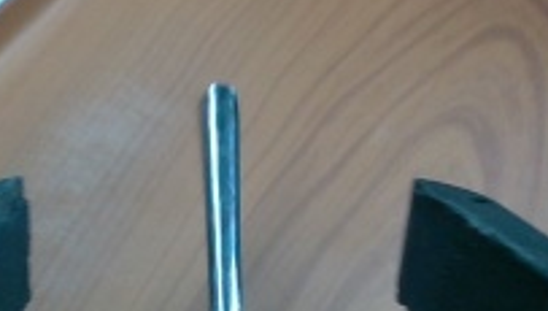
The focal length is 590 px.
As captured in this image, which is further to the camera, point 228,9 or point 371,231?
point 228,9

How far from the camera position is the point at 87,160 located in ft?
0.527

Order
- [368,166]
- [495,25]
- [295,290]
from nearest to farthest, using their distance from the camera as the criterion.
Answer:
[295,290], [368,166], [495,25]

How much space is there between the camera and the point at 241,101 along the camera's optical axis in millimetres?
184

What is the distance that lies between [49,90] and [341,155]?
9.0 cm

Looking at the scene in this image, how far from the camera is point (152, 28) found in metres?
0.193

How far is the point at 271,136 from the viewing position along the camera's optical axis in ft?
0.588

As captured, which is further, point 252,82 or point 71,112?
point 252,82

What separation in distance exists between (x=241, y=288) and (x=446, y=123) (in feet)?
0.294

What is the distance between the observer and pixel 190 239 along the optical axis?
0.155 metres

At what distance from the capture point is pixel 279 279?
0.507 ft

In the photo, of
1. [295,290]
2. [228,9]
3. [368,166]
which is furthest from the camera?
[228,9]

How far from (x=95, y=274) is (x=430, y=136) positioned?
4.36 inches

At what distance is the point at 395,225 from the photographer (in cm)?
17.2

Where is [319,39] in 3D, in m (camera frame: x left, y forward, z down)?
(-0.014, 0.206, -0.039)

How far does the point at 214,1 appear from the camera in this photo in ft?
0.676

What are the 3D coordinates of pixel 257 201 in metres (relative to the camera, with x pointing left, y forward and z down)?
(0.005, 0.166, 0.013)

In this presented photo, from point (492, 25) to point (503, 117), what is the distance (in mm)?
42

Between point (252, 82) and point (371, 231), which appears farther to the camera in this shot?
point (252, 82)

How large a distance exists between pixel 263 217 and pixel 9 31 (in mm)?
100

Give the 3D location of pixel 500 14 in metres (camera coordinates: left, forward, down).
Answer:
(-0.080, 0.232, -0.050)

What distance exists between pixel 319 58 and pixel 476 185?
62 mm

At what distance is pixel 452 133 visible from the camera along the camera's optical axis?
0.195 m
